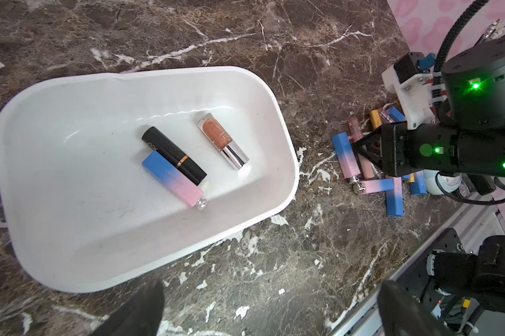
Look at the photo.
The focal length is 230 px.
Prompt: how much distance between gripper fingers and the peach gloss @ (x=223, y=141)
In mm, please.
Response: 210 millimeters, roughly.

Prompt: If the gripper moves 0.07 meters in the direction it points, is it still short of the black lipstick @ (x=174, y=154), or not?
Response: yes

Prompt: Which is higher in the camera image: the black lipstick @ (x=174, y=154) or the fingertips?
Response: In the camera image, the black lipstick @ (x=174, y=154) appears higher than the fingertips.

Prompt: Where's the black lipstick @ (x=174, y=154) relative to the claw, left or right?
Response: Left, judging by the image.

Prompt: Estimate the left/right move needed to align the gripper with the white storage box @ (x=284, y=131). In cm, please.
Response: Probably 1.6 centimeters right.

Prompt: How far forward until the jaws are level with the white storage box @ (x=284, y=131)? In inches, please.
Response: 7.6 inches.

